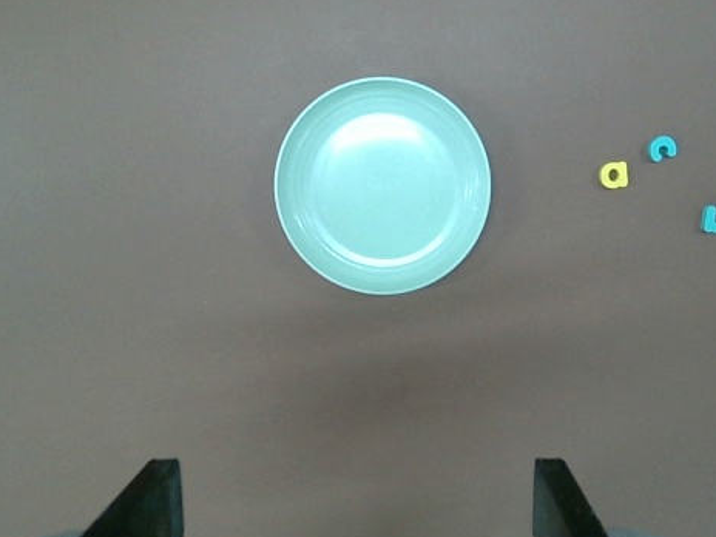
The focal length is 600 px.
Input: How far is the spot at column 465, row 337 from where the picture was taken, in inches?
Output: I'd say 23.1 inches.
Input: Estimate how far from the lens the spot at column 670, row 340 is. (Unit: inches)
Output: It's about 22.6 inches away.
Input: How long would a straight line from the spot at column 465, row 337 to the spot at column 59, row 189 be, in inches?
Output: Just about 16.5 inches.
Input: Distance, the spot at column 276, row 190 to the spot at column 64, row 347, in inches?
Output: Estimated: 10.9 inches.
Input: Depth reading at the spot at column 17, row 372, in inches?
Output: It's roughly 24.7 inches from the lens.
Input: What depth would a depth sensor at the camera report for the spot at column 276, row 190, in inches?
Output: 21.7 inches from the camera.
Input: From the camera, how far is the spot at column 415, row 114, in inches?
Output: It's roughly 21.3 inches from the lens.
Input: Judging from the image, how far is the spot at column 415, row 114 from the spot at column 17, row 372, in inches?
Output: Close to 18.7 inches.
